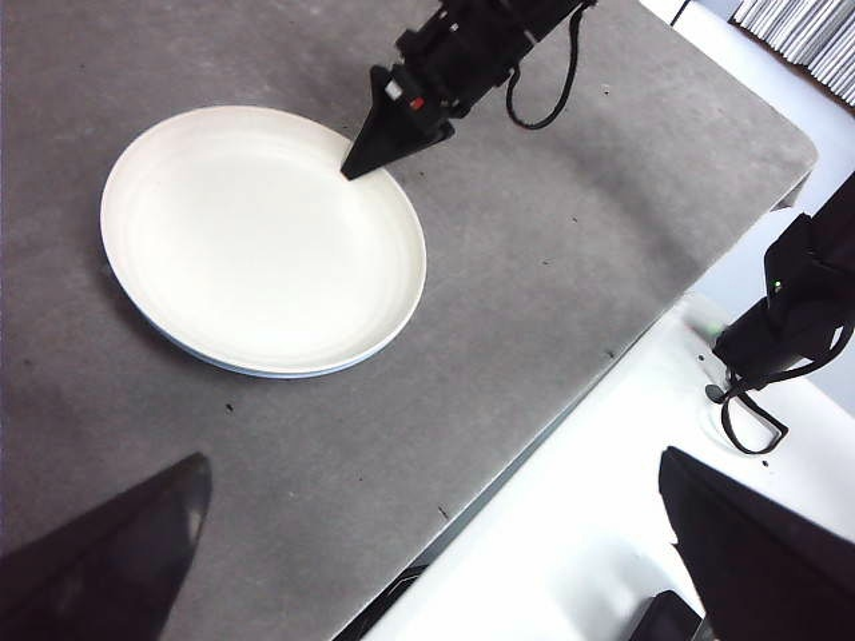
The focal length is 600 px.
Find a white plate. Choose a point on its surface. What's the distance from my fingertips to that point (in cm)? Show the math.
Where the fingertips would meet: at (442, 466), depth ≈ 12.3 cm
White plate: at (259, 242), depth ≈ 45.3 cm
Forward = object depth − fingertip depth = 45.3 − 12.3 = 33.0 cm
Right of the fingertips ≈ -13.4 cm
Down from the fingertips ≈ -8.9 cm
Total distance = √(forward² + right² + down²) = √(33.0² + (-13.4)² + (-8.9)²) = 36.7 cm
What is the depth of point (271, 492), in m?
0.38
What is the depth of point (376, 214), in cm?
50.9
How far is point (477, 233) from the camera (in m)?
0.57
